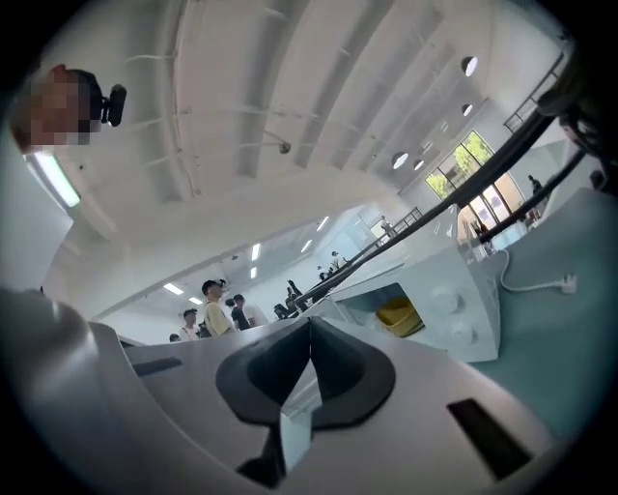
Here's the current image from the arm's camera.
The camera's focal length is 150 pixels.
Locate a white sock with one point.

can't see any white sock

Find any container and give the pixel.

<398, 316>

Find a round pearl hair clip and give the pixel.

not in frame

what is distance of the surface at <331, 183> to the camera

approx. 3.7 m

what is distance between the surface at <277, 218> and the surface at <280, 228>

approx. 0.2 m

